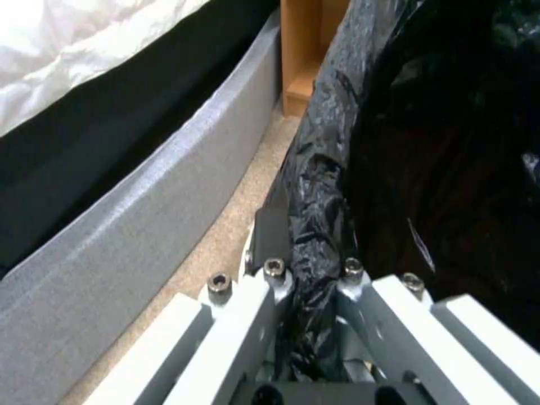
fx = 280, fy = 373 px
What's the depth of point x=206, y=271 in this frame?
~22.2 in
Is point x=526, y=66 less than 2.6 in from the camera? True or false?
false
Out of point x=442, y=161 and point x=223, y=336, which one is the farther away?
point x=442, y=161
Work out how far point x=147, y=89 is from the camera's viewpoint.
~18.2 in
I need to know which of point x=448, y=138 and point x=373, y=51 is farther from the camera.
point x=448, y=138
Let me check the distance from point x=526, y=66 to point x=147, y=89.
~18.7 in
